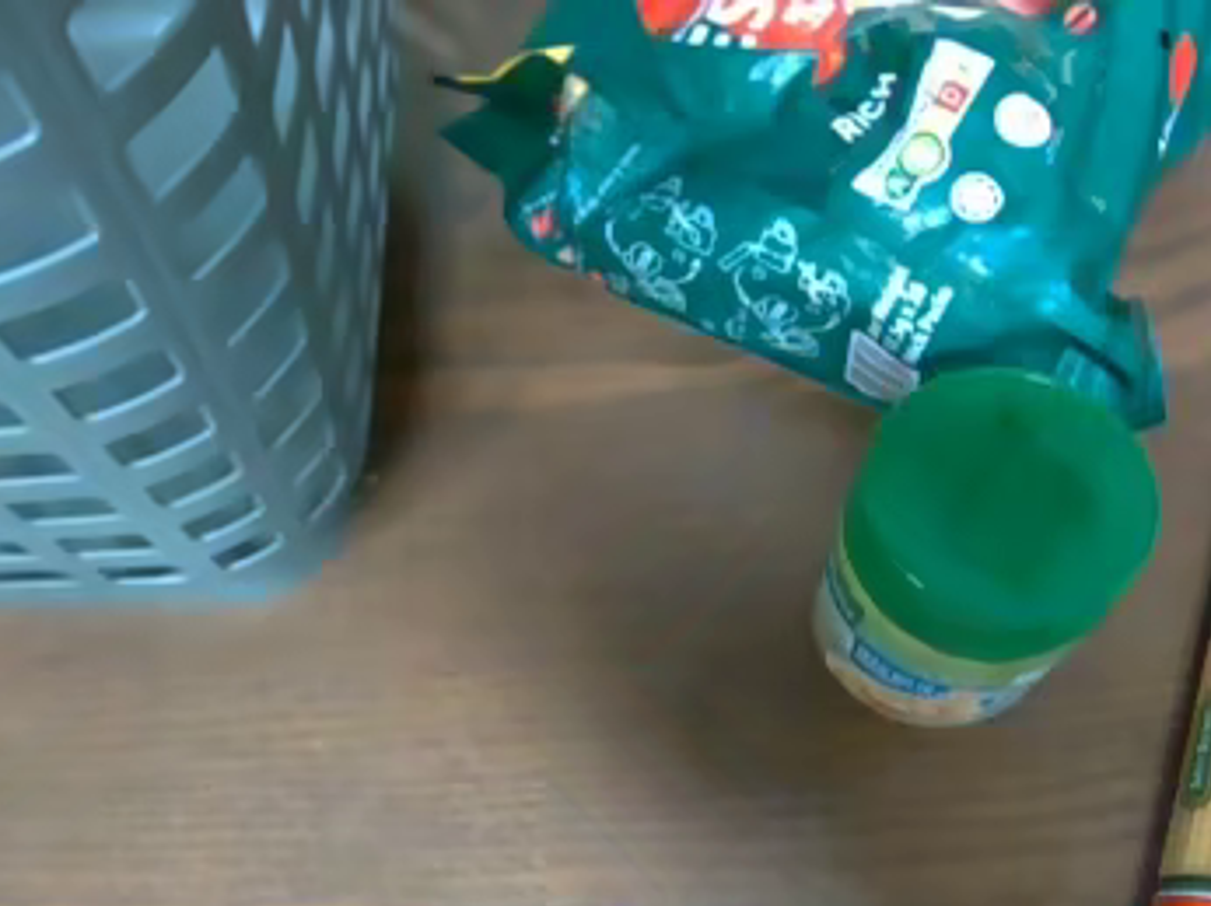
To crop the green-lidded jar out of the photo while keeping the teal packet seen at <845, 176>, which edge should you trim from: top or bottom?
bottom

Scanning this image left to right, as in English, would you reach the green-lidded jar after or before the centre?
after

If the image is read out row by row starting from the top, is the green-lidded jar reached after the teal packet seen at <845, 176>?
yes

